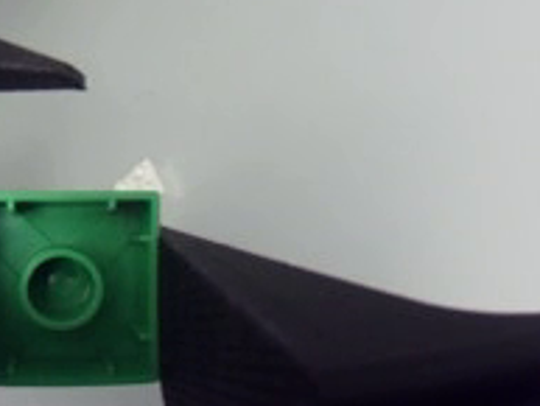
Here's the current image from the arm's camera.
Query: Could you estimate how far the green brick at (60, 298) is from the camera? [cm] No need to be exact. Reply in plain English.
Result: The green brick at (60, 298) has a depth from the camera of 10 centimetres.
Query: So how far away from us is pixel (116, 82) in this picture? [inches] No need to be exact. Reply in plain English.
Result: Along the camera's viewing axis, pixel (116, 82) is 19 inches out.
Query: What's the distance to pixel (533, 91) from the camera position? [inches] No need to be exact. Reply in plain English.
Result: The depth of pixel (533, 91) is 12 inches.
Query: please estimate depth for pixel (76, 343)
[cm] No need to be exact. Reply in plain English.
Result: Pixel (76, 343) lies at roughly 10 centimetres from the camera.
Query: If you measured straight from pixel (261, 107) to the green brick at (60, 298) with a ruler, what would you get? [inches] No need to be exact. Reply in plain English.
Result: The direct distance between pixel (261, 107) and the green brick at (60, 298) works out to 12 inches.
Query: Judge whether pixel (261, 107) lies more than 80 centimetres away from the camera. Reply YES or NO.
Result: NO
